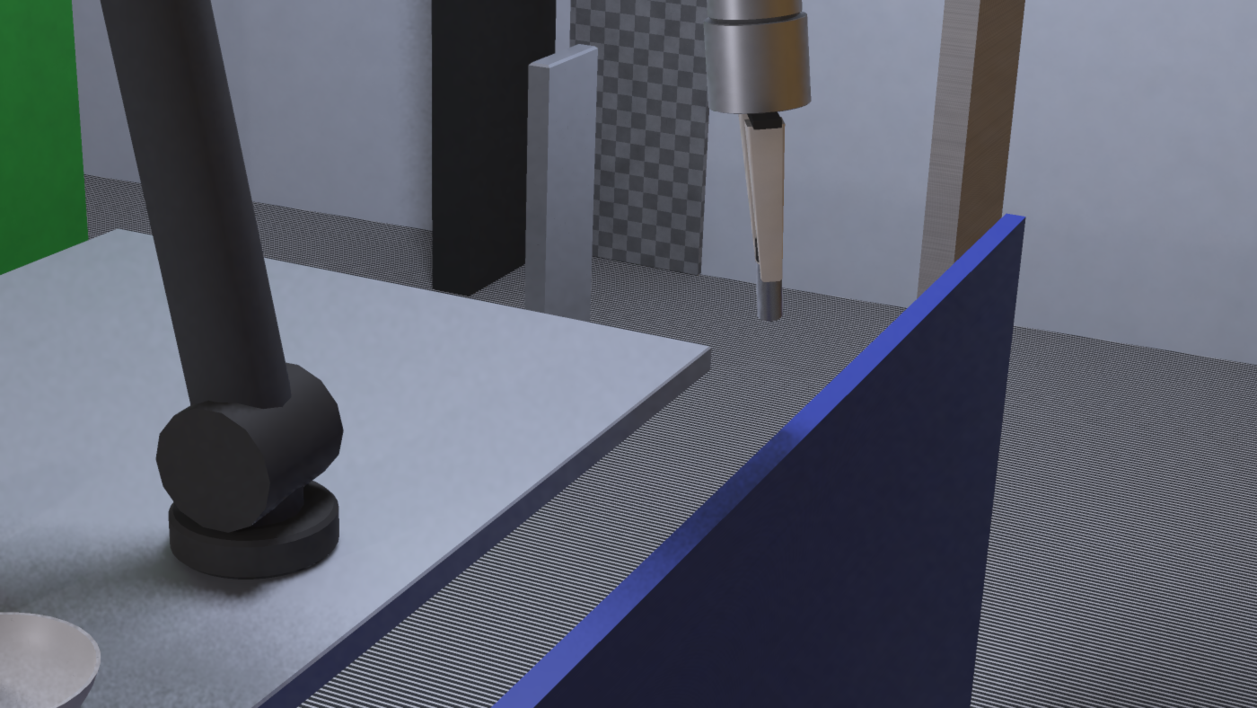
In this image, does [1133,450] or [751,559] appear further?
[1133,450]

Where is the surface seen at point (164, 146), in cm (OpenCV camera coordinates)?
(-35.7, -15.9, 148.8)

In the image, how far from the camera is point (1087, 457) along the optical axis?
3633mm

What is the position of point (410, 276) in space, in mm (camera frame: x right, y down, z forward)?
(-503, -179, 4465)

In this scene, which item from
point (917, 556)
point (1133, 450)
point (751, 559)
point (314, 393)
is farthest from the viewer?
point (1133, 450)

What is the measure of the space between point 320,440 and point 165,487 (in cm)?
13.0

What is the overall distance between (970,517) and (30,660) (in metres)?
0.946

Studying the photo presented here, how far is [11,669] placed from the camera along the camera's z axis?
1400 mm

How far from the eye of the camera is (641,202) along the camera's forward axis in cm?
453.4

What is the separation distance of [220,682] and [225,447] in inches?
8.01

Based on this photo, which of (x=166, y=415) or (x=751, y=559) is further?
(x=166, y=415)

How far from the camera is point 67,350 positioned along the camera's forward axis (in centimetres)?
202.6

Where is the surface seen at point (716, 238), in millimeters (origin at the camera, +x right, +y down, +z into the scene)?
(204, -269, 4504)

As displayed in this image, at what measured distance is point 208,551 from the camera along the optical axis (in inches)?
61.58

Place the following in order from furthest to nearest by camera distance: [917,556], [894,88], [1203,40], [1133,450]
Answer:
[894,88]
[1203,40]
[1133,450]
[917,556]

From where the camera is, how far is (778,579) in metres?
1.394

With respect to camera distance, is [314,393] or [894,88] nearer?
[314,393]

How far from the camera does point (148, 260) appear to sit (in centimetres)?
230.7

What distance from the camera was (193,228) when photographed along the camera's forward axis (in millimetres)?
1506

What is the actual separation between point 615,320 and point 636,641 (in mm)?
3091

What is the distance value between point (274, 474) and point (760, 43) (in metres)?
0.539

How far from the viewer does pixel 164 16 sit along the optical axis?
1.461 m

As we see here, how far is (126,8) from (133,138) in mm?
105
